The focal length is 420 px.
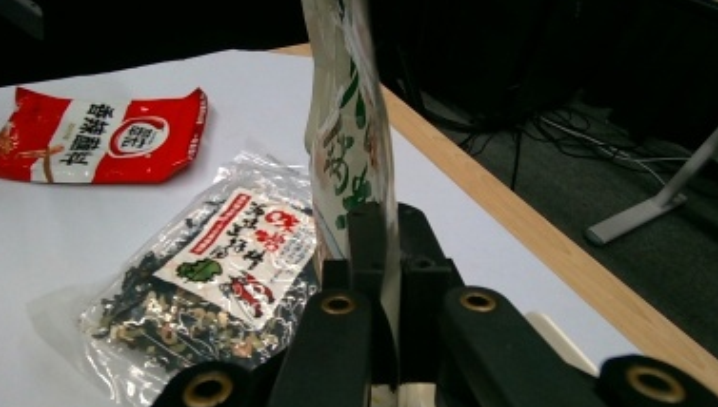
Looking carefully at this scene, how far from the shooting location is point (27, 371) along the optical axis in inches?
11.07

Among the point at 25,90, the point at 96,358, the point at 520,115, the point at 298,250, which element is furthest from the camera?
the point at 520,115

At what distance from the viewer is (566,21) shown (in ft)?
4.817

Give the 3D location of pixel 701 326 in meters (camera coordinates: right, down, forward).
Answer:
(0.998, 0.359, 1.227)

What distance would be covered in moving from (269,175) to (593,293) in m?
0.342

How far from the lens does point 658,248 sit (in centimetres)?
142.5

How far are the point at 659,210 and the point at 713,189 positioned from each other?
15.36 inches

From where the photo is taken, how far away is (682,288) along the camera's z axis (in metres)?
1.316

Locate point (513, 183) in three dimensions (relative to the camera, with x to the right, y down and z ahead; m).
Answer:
(0.576, -0.074, 1.568)

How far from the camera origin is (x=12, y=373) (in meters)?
0.279

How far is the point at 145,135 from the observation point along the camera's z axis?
0.460 metres

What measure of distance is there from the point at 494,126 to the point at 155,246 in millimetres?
1641

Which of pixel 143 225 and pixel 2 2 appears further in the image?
pixel 143 225

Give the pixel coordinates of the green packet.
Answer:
[349, 141]

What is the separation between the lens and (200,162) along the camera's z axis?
452 mm

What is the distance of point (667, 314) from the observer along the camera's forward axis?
1242mm

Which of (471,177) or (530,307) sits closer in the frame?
(530,307)

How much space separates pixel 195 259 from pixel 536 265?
315 millimetres
